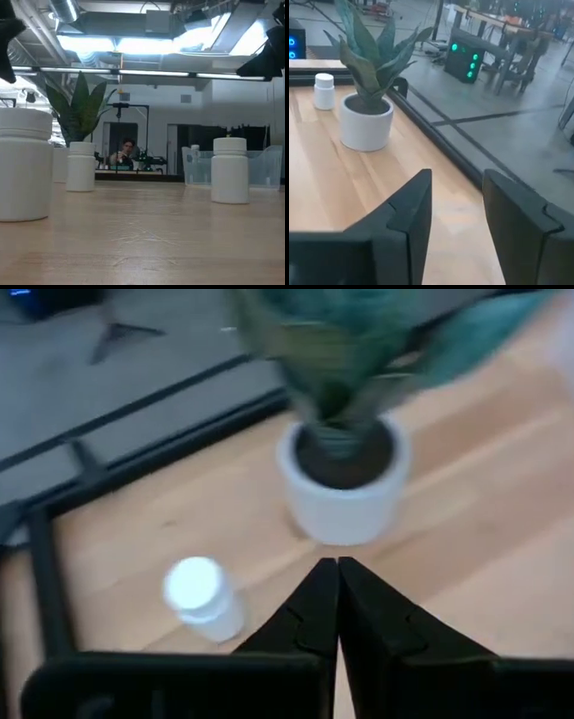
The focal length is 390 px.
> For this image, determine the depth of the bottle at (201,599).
232 mm
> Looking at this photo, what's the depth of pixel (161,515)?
359 mm
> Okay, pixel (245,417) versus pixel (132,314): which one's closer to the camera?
pixel (245,417)
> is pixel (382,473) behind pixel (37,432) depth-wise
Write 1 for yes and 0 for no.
0
